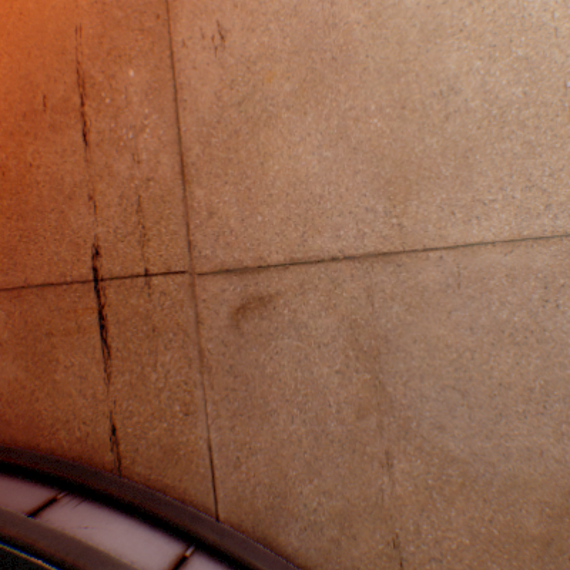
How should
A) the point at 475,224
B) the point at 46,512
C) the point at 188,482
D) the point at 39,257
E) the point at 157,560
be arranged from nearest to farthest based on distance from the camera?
1. the point at 475,224
2. the point at 157,560
3. the point at 46,512
4. the point at 188,482
5. the point at 39,257

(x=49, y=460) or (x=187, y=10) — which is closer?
(x=187, y=10)

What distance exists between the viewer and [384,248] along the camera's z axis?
5.07ft

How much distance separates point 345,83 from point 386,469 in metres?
1.35

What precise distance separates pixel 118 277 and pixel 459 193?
1.37 m

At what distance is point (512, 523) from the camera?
59.3 inches

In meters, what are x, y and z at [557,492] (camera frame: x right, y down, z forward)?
(0.85, 0.64, 1.45)

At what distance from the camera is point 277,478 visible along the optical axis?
1.77 metres

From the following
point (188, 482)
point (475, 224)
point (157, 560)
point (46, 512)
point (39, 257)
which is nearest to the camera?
point (475, 224)

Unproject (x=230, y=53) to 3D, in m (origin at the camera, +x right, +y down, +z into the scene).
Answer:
(-0.21, -0.88, 1.66)

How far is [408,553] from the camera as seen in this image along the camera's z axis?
1634 mm

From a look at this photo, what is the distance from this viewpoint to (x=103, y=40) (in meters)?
1.84

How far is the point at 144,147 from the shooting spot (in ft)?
5.98

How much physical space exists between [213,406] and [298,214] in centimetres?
81

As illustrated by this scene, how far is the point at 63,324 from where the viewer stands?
204 centimetres

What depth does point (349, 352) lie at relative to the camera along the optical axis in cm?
163

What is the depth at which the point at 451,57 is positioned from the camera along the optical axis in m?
1.40

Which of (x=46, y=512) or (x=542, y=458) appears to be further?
(x=46, y=512)

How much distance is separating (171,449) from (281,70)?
1.53 m

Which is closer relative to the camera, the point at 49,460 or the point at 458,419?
the point at 458,419

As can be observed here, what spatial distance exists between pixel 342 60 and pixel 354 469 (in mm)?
1438

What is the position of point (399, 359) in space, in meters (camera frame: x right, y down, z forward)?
(0.40, 0.25, 1.57)

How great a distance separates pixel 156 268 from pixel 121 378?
48 centimetres
